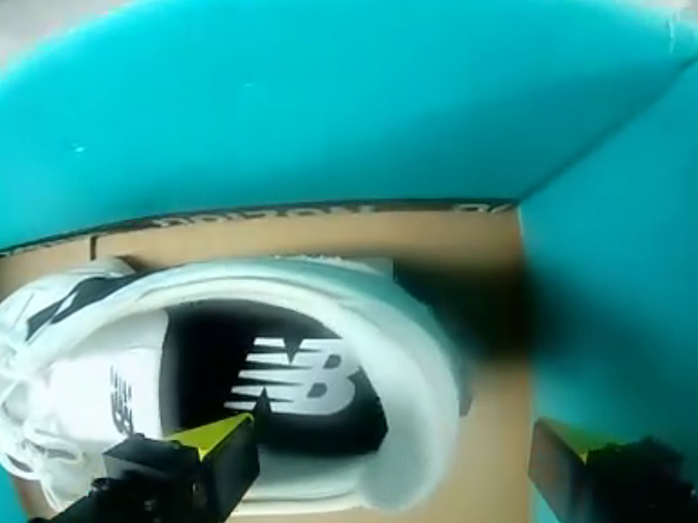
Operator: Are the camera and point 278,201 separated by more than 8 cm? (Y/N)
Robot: Y
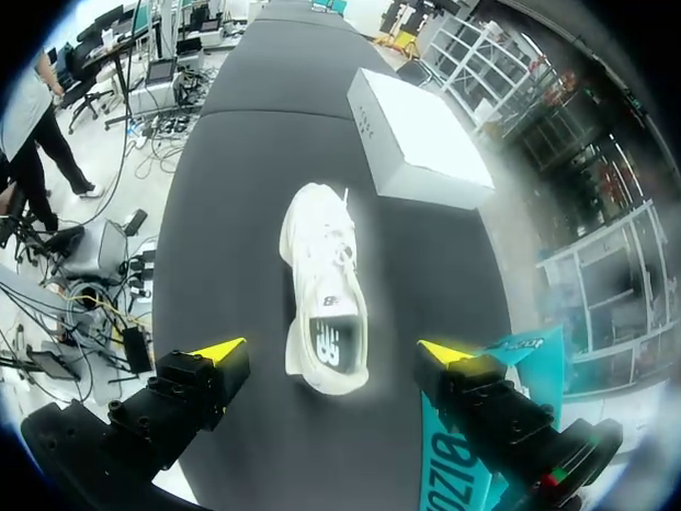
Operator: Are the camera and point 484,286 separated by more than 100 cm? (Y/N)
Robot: N
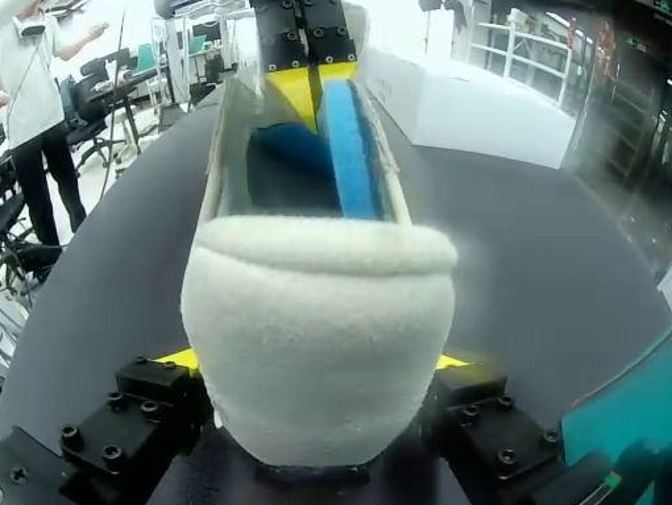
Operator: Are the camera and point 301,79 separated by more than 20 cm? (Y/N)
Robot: N
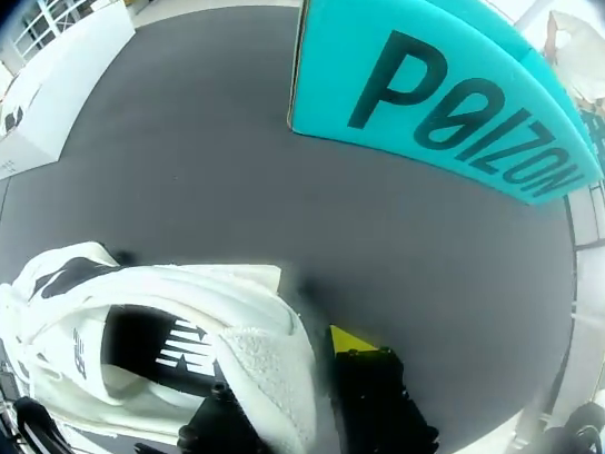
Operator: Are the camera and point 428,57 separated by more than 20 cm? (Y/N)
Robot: N
